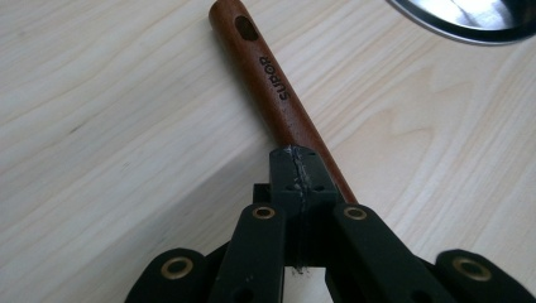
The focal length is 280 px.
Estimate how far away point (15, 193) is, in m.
0.105
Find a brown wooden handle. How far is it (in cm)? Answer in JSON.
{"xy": [285, 116], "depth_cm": 9.8}
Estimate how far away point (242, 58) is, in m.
0.103
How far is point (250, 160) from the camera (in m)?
0.122
